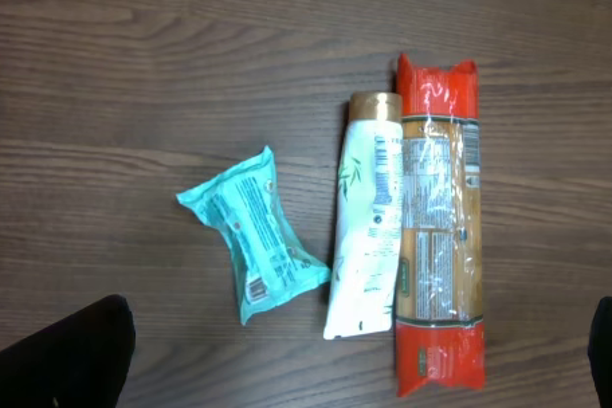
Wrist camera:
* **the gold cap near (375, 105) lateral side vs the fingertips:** Right.
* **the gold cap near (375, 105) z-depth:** 37.6 cm.
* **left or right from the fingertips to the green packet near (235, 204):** Left.
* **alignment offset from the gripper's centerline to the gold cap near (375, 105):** Right: 1.8 cm; down: 4.5 cm.
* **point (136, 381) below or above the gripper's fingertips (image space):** Below.
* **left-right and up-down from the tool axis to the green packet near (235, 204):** Left: 9.6 cm; down: 11.1 cm.
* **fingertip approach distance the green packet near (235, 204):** 23.4 cm.
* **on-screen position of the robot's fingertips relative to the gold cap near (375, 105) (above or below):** Below.
